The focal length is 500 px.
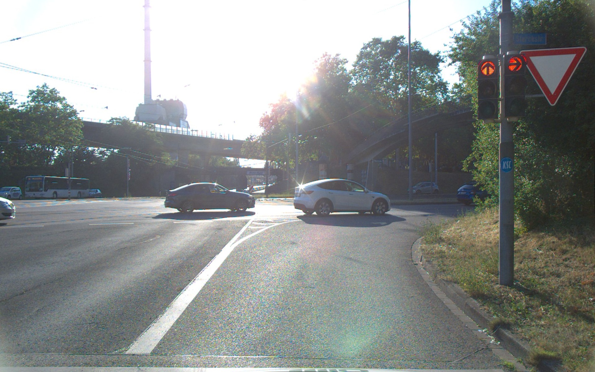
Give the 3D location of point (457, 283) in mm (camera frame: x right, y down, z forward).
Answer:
(2247, 1382, 7232)

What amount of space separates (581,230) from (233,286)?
647 centimetres

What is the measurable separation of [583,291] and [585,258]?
5.06 feet

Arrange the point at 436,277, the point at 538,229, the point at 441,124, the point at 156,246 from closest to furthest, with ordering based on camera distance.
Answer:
the point at 436,277
the point at 538,229
the point at 156,246
the point at 441,124

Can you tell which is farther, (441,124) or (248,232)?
(441,124)

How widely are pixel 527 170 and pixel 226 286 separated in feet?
22.3

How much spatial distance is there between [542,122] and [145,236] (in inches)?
410

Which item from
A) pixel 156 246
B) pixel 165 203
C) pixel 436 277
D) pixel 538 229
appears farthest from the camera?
pixel 165 203

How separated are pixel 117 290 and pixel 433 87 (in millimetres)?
73170

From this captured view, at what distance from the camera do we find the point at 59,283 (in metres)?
7.61

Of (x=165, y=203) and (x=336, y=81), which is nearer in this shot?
(x=165, y=203)

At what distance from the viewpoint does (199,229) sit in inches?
638

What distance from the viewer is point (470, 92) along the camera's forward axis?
471 inches

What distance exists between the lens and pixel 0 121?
71688 millimetres

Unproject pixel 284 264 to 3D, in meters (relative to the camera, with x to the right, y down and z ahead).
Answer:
(-0.33, 1.45, 9.34)

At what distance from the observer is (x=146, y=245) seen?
1239 centimetres

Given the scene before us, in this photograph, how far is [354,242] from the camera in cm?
1303

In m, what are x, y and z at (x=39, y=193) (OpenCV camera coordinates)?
(-33.14, 1.29, 63.07)

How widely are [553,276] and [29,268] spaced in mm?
8718

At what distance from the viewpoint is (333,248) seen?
467 inches

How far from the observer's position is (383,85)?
74.0 m

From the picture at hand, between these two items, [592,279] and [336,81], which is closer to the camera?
[592,279]

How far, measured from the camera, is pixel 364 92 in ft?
238
